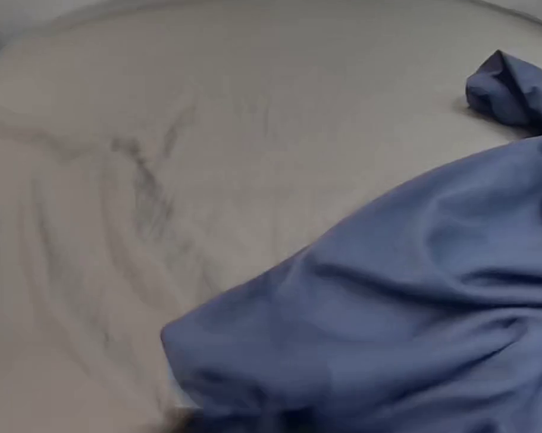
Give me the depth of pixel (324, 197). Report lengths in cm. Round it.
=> 19
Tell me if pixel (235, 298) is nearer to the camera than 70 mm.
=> No
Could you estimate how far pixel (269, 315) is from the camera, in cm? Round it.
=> 13
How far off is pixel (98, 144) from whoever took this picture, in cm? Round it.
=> 24
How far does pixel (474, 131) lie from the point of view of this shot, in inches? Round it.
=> 10
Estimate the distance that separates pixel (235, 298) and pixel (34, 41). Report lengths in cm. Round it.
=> 96
